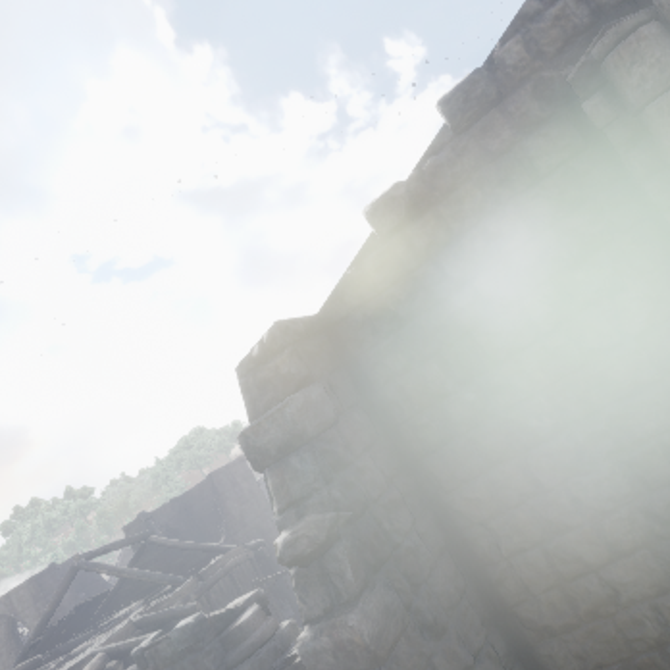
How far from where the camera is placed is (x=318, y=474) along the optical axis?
643 cm

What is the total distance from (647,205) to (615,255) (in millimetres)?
591

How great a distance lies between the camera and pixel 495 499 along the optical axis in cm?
705

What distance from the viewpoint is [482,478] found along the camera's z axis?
708 centimetres

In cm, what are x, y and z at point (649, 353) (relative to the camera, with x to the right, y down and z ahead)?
(320, 18, 587)

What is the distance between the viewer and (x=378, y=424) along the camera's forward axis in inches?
297

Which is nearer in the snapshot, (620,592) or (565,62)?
(565,62)

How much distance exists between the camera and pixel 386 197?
6.95 metres

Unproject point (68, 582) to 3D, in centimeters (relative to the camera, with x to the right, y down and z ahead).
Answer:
(-1135, 1062, 3114)

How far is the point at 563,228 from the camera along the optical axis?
6.07 meters

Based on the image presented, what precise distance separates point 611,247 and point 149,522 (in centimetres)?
4128

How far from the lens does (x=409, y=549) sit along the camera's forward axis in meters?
6.77

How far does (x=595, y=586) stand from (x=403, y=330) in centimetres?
347

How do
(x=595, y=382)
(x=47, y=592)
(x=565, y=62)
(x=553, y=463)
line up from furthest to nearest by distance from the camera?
(x=47, y=592), (x=553, y=463), (x=595, y=382), (x=565, y=62)

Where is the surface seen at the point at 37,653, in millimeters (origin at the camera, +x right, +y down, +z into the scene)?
(-12622, 13698, 31634)

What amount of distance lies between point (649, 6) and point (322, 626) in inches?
254

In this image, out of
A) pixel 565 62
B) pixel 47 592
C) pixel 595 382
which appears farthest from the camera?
pixel 47 592

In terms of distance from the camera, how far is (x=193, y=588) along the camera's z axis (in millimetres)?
29025

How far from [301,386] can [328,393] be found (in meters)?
0.41

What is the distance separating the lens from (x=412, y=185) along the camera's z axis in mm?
6847

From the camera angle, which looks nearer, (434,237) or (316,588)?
(316,588)

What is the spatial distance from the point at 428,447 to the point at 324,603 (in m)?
2.05
